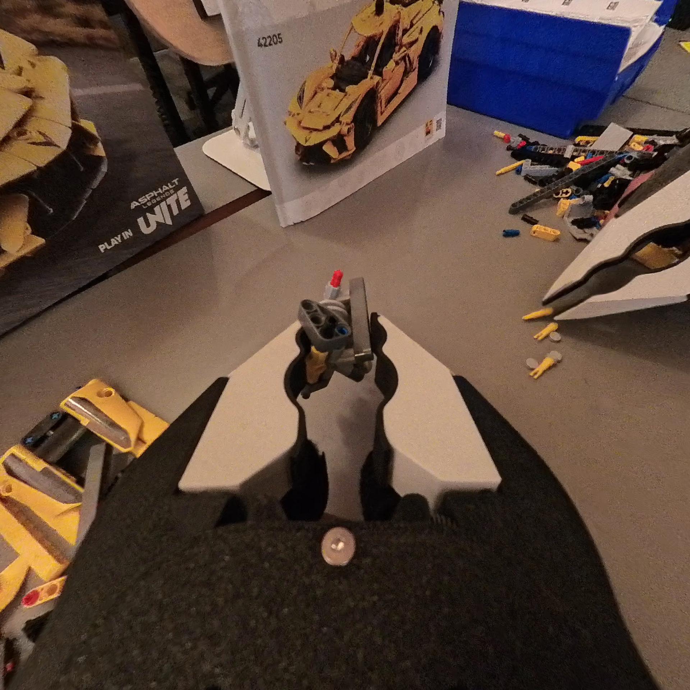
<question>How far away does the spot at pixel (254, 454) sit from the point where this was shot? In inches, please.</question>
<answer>2.7</answer>
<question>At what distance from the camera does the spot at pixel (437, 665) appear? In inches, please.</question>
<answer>1.5</answer>
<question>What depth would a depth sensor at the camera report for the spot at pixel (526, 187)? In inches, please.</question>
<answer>12.7</answer>
